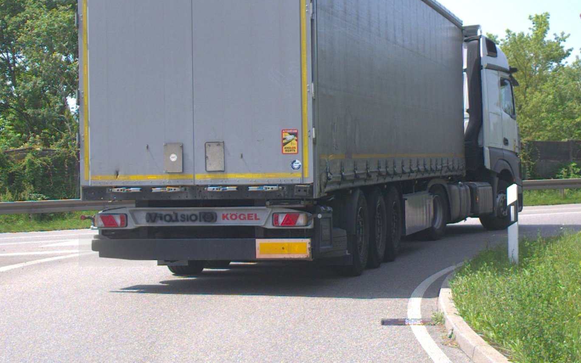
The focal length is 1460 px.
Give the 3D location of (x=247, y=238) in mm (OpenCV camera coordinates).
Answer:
(-495, 664, 16962)

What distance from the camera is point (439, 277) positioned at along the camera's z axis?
17499 millimetres

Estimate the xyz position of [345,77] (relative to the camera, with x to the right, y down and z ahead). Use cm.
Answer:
(58, -107, 1512)

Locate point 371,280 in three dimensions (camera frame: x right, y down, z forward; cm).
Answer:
(95, 116, 1709)

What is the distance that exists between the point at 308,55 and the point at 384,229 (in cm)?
470

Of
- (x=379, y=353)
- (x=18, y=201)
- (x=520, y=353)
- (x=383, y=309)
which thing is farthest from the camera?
(x=18, y=201)

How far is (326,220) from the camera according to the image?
47.9ft

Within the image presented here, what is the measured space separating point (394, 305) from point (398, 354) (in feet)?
11.5

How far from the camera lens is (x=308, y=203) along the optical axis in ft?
47.8

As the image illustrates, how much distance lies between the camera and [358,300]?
48.2ft

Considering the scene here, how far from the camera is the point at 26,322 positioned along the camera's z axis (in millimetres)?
12678

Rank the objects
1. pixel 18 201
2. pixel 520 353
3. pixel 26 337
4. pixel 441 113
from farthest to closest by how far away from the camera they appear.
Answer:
pixel 18 201 → pixel 441 113 → pixel 26 337 → pixel 520 353

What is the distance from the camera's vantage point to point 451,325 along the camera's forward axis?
12405 mm

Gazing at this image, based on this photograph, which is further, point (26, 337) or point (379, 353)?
point (26, 337)

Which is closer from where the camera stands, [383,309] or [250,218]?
[383,309]

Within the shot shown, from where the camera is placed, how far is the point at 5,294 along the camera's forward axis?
50.2 feet

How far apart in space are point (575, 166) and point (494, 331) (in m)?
38.3

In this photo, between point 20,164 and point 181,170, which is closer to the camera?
point 181,170

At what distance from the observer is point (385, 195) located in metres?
18.5

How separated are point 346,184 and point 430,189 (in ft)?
31.4

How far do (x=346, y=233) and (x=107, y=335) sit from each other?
3758mm

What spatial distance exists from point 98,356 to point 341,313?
3.49 meters

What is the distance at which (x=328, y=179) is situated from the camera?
1454 cm
